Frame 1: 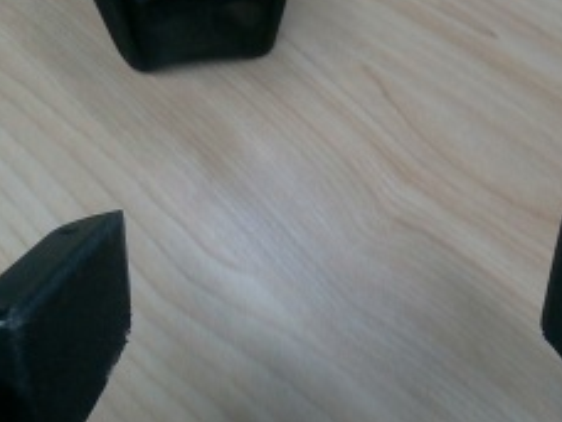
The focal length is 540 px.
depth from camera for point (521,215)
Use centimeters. Roughly 17.6 cm from the viewpoint.
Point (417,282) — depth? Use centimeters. 16.0 cm from the camera.
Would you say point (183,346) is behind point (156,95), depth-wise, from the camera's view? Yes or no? no
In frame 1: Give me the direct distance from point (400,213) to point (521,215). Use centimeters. Roughly 4.1 cm in a straight line.
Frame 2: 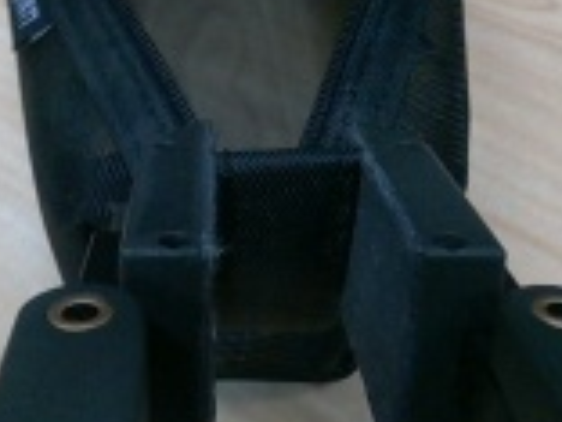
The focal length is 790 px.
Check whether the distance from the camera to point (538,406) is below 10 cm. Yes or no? yes
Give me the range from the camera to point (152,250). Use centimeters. 7.5 cm from the camera.
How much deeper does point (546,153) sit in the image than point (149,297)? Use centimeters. Point (546,153) is 14.2 cm farther back.
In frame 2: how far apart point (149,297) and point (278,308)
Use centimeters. It's about 3.1 cm.
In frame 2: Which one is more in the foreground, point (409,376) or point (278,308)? Point (409,376), by the look of it.
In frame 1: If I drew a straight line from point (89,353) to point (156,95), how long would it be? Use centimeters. I'd say 13.3 cm.
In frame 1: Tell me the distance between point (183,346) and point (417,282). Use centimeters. About 7.1 cm.
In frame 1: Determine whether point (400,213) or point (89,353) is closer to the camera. Point (89,353).
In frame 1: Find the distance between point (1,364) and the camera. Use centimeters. The depth is 6.3 cm.
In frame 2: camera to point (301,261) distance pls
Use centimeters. Roughly 10.0 cm from the viewpoint.
